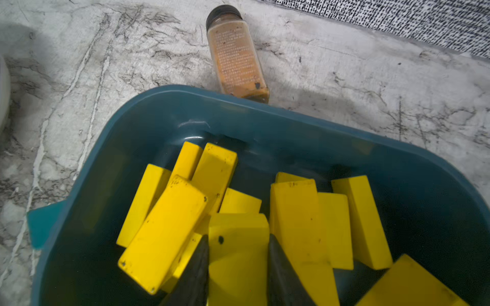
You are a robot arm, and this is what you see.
* **the yellow bar seen at column 148, row 260 real width (cm):** 3
* **range the yellow bar seen at column 148, row 260 to the teal bin seen at column 432, row 209 (cm):** 19
* **the yellow block seen at column 371, row 253 depth (cm):** 12
